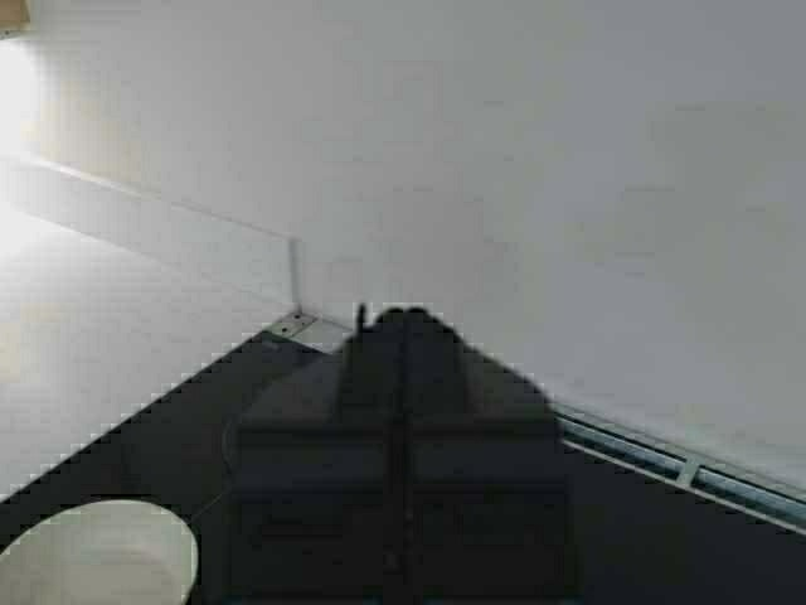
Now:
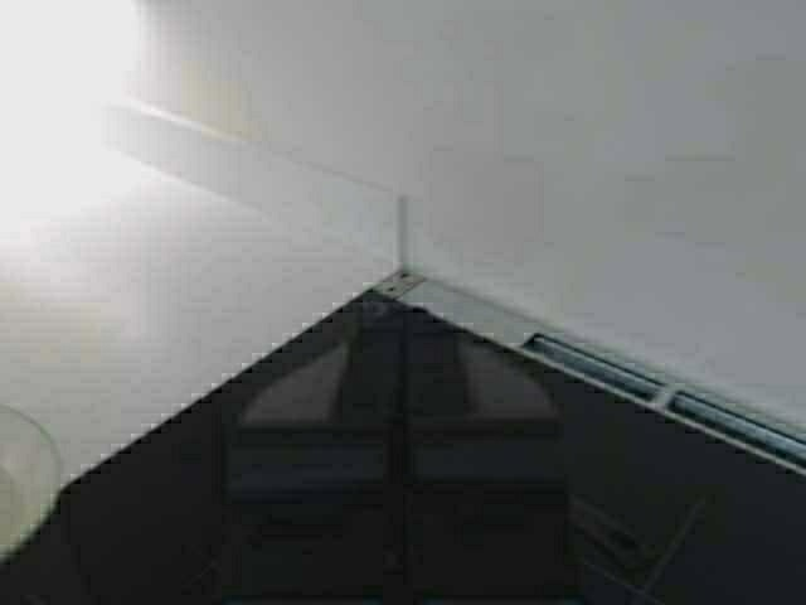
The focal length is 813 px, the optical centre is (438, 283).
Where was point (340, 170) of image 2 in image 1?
[230, 215]
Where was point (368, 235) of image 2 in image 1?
[260, 276]
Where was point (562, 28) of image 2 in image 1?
[428, 74]
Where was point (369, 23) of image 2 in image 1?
[250, 72]
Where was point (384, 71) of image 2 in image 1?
[267, 118]
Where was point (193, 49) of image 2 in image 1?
[81, 101]
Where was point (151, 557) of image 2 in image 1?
out of view
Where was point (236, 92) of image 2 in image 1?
[125, 142]
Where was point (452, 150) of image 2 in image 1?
[335, 191]
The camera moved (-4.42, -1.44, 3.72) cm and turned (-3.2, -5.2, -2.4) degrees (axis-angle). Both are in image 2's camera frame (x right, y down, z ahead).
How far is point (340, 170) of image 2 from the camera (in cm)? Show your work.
In image 1: (230, 215)
Lens distortion: small
Corrected for the turn = (230, 215) rotated by (3.2, 5.2, 2.4) degrees = (310, 164)
Disparity in x = 310 − 340 = -30 px
Pixels from centre = 310 − 438 = -128 px
Depth = (focal length × move right − pixels from centre × move ahead) / disparity = (813 × (-4.42) − (-128) × 3.72) / (-30) = (-3593.46 − (-476.16)) / (-30) = -3117.3 / (-30) = 103.9 cm
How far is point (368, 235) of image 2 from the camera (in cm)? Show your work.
In image 1: (260, 276)
Lens distortion: small
Corrected for the turn = (260, 276) rotated by (3.2, 5.2, 2.4) degrees = (337, 225)
Disparity in x = 337 − 368 = -31 px
Pixels from centre = 337 − 438 = -101 px
Depth = (focal length × move right − pixels from centre × move ahead) / disparity = (813 × (-4.42) − (-101) × 3.72) / (-31) = (-3593.46 − (-375.72)) / (-31) = -3217.74 / (-31) = 103.8 cm
